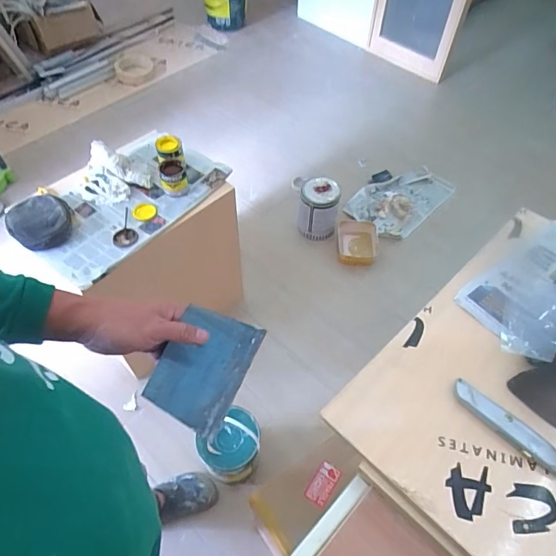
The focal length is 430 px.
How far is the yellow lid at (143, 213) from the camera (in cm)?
112.4
